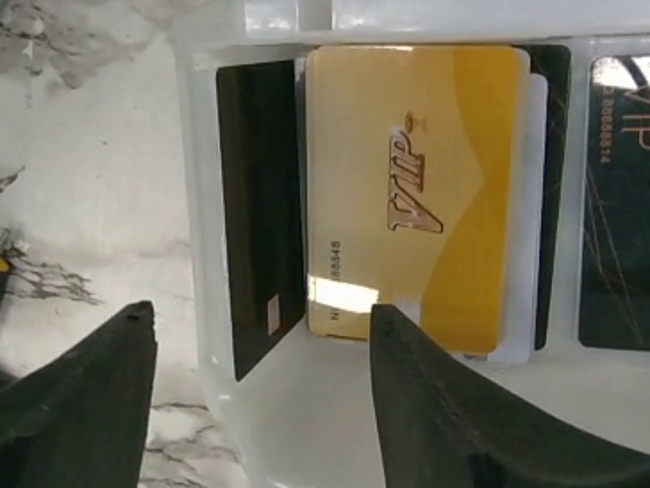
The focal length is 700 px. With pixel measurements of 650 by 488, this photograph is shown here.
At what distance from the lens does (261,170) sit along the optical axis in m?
0.20

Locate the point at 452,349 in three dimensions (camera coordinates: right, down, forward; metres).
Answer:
(0.037, 0.031, 0.207)

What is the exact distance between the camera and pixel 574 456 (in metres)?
0.07

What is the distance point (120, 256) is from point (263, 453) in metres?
0.11

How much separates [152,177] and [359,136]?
86 millimetres

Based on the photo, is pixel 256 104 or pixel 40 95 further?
pixel 40 95

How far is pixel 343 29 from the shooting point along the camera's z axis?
0.447ft

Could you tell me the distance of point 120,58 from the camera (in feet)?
0.78

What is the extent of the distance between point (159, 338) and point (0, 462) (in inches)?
7.71

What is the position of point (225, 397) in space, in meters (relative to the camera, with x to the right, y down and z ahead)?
(-0.029, 0.045, 0.204)

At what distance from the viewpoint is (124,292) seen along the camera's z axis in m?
0.26

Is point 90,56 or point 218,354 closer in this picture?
point 218,354

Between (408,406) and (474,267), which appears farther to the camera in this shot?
(474,267)

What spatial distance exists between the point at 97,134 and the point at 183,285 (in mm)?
62

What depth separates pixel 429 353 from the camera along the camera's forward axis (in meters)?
0.11

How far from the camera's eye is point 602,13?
0.12m

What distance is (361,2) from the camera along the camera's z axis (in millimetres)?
135

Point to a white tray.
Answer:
(365, 420)
